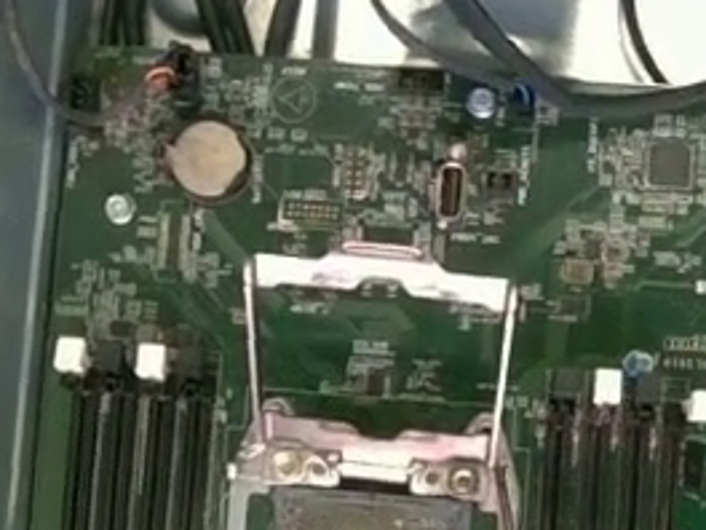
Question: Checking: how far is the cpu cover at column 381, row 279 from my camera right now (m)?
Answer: roughly 0.282 meters

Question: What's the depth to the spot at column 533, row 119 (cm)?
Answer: roughly 28.4 centimeters

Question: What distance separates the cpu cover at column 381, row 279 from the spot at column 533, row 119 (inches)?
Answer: roughly 2.3 inches

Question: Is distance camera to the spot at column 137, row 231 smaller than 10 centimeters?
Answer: no

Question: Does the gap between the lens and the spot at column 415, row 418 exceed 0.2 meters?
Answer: yes

